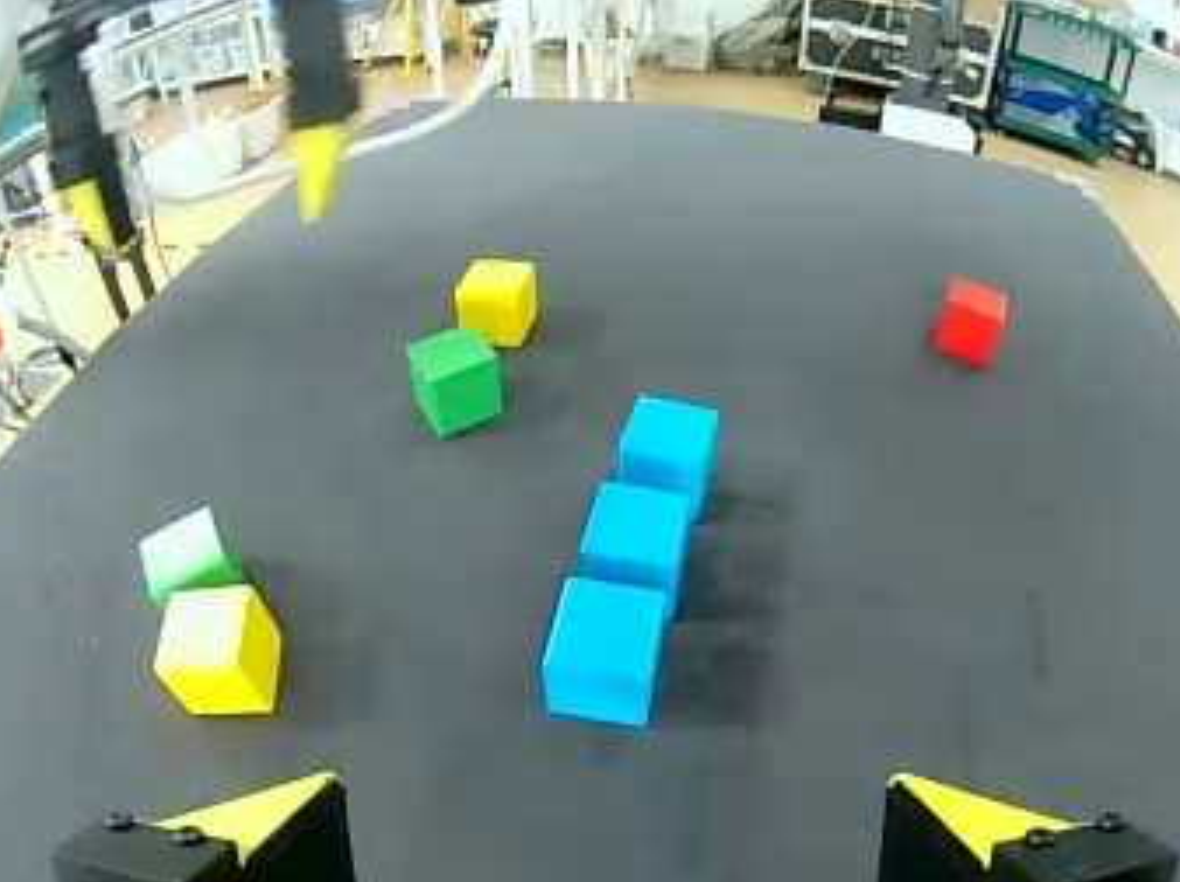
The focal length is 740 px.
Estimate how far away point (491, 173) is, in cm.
48.9
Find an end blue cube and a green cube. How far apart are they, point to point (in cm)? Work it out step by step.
End blue cube: pixel (607, 631), depth ≈ 20.1 cm
Green cube: pixel (453, 362), depth ≈ 28.3 cm
Difference across the image ≈ 11.4 cm
Depth difference = 28.3 - 20.1 = 8.2 cm
Straight-line distance = sqrt(difference across the image^2 + depth difference^2) = sqrt(11.4^2 + 8.2^2) = 14.0 cm
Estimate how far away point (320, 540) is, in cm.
25.8
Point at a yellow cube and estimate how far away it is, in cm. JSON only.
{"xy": [218, 656], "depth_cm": 18.8}
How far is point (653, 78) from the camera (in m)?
3.292
